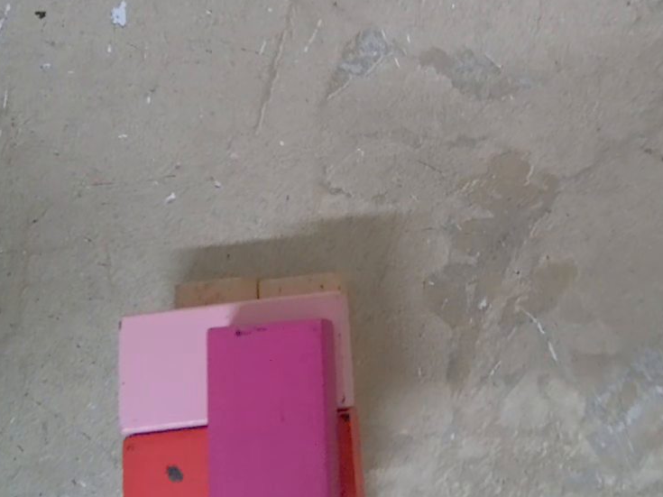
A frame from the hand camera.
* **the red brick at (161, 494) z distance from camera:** 169 mm
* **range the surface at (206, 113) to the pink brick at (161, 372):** 86 mm
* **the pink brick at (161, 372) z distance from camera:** 174 mm
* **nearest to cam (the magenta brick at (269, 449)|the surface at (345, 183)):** The magenta brick at (269, 449)
